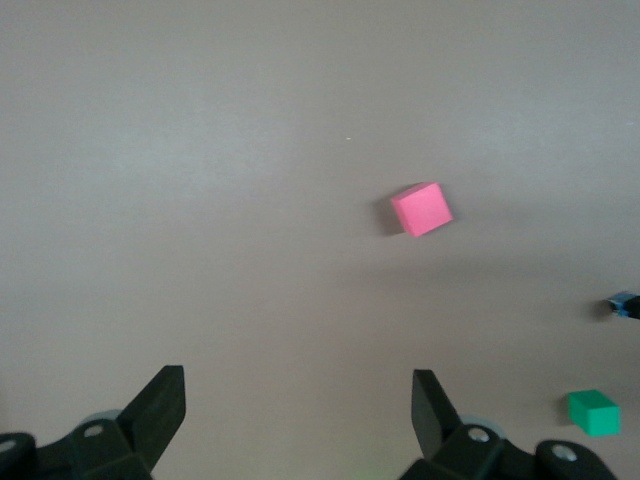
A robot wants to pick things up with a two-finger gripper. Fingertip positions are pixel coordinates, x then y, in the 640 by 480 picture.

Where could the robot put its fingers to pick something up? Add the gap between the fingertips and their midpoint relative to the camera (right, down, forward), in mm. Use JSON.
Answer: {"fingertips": [[393, 222], [447, 197]], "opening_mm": 88, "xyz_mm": [145, -52, 581]}

